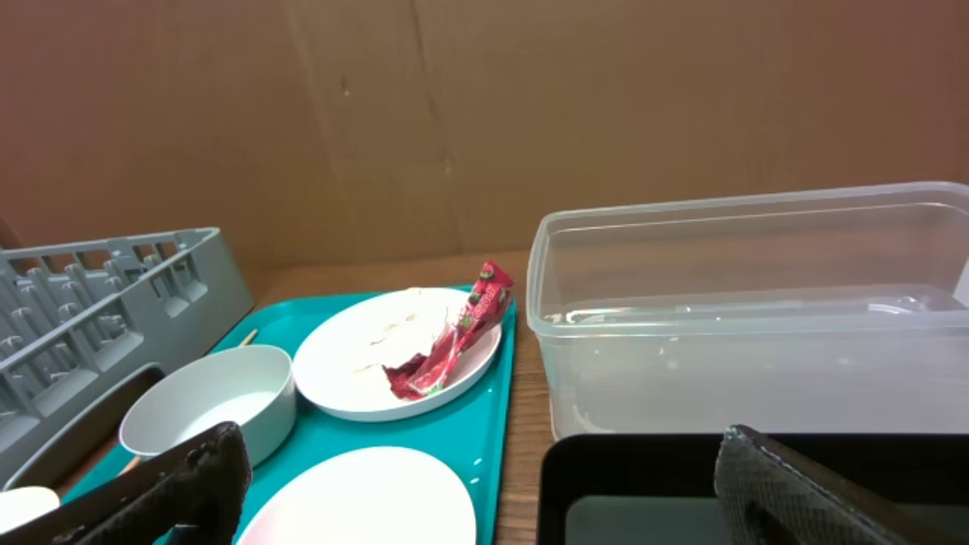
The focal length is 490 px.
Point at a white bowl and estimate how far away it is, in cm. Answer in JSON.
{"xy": [230, 386], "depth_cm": 41.8}
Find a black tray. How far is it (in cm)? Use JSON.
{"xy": [627, 483], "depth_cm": 28.5}
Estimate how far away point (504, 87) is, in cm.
55.4
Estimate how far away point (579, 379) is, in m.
0.294
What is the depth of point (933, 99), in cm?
49.7
